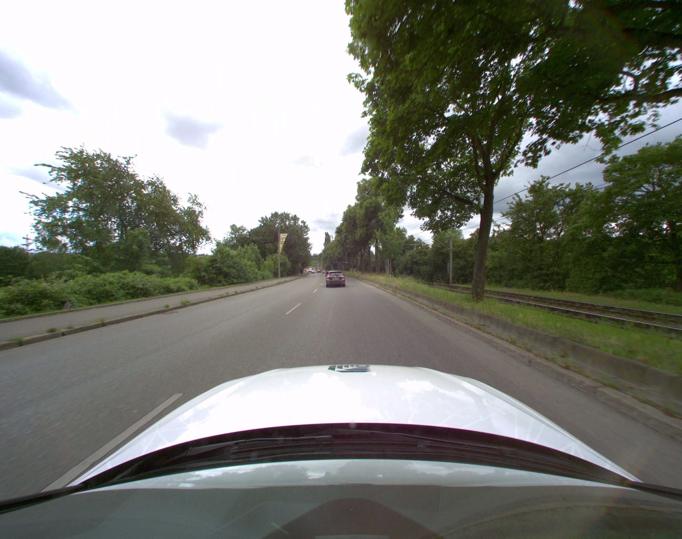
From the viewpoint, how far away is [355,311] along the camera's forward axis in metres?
9.31

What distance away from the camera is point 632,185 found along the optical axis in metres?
15.5

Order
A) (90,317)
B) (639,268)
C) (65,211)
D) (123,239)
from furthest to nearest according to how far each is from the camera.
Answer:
(123,239) → (65,211) → (639,268) → (90,317)

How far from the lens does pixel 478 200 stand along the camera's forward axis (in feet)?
32.4

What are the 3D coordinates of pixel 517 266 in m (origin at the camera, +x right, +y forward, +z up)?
(18.48, 27.46, 0.20)

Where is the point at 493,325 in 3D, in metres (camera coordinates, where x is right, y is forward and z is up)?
(3.37, 5.81, -1.30)

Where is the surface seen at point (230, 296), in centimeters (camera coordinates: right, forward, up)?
(-706, 1560, -173)

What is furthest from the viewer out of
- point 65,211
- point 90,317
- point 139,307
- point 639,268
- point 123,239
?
point 123,239

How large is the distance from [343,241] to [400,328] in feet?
119

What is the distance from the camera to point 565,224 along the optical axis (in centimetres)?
2475

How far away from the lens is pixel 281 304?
1159 centimetres

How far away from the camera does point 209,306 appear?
37.5 feet

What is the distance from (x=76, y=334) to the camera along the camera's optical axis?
650 cm

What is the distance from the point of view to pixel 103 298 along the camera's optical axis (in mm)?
11299

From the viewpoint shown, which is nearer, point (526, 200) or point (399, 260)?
point (526, 200)

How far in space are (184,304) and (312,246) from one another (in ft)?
197

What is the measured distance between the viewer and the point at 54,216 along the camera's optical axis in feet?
75.9

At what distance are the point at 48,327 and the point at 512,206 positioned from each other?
105 feet

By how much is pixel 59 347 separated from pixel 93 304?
7.35 m

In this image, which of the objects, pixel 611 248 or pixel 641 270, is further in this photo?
pixel 641 270

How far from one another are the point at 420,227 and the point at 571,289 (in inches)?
714

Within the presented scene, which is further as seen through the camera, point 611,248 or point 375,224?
point 375,224

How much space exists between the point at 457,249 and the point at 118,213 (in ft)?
149
